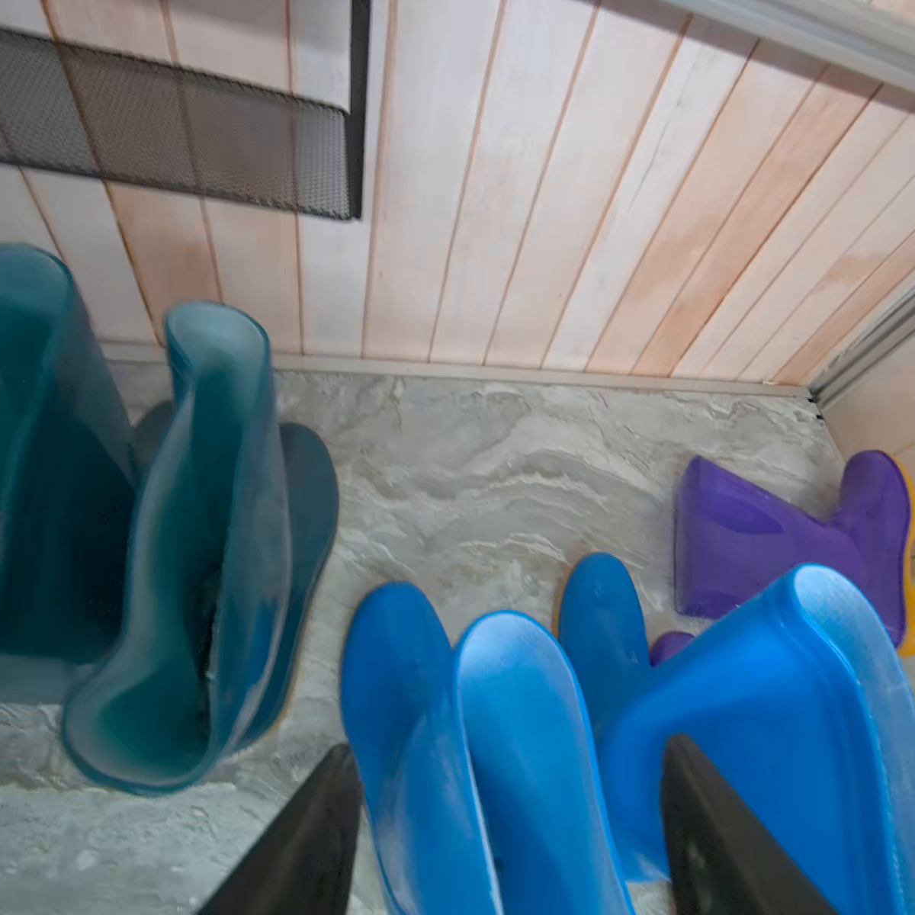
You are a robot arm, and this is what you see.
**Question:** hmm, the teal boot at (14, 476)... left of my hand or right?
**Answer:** left

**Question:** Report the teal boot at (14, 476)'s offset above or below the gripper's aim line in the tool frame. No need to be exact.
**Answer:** up 1 cm

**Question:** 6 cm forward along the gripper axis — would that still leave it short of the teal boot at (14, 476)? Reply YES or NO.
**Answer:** YES

